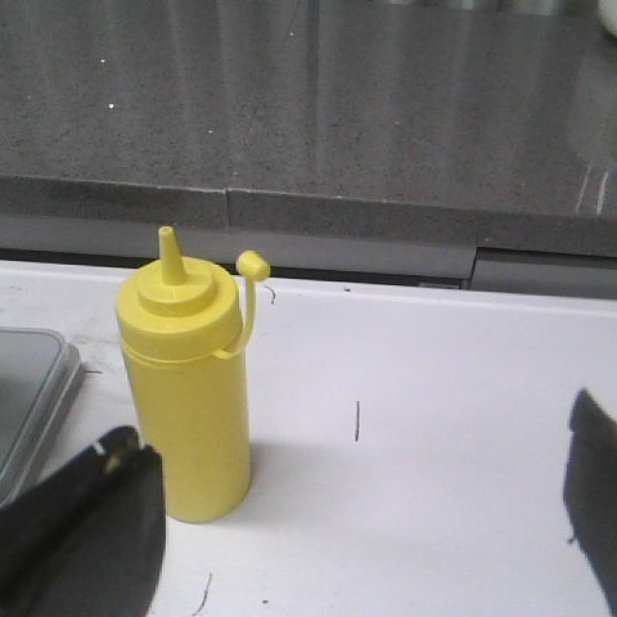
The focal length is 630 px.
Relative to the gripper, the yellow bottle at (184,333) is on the left.
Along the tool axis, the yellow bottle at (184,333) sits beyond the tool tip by 17.5 centimeters.
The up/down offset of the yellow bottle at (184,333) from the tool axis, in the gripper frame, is 5.1 centimeters down.
